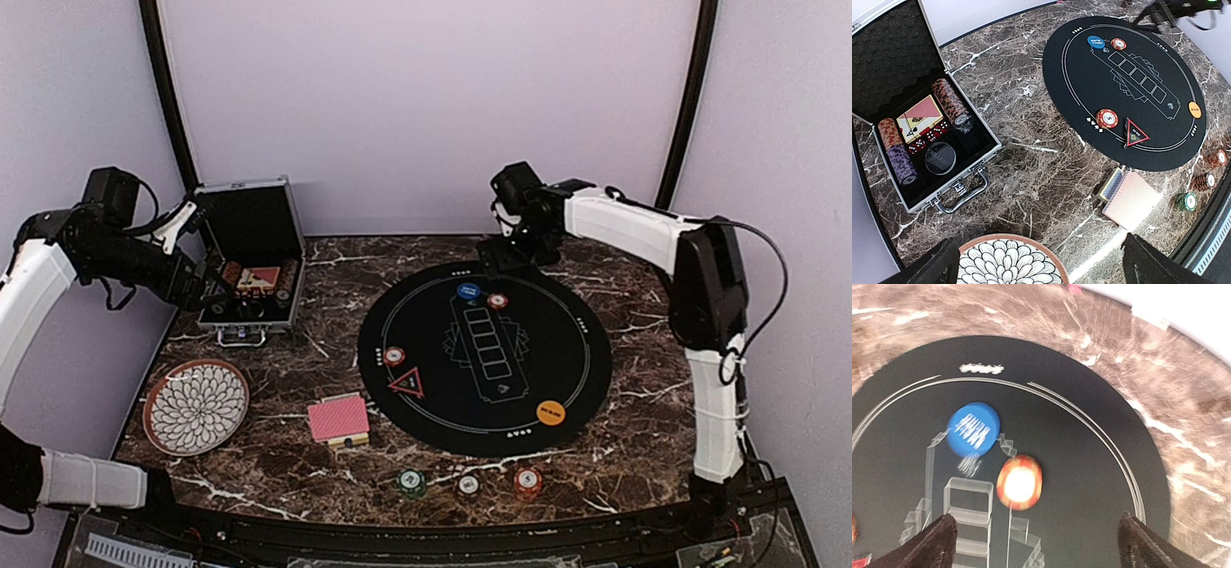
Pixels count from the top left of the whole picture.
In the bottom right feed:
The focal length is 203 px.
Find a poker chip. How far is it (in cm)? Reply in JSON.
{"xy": [1019, 483], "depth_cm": 18.1}
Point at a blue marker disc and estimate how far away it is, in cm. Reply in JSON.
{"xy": [973, 429], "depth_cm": 19.1}
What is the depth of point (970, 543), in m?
0.179
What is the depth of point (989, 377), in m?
0.201
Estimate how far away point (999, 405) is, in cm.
19.8
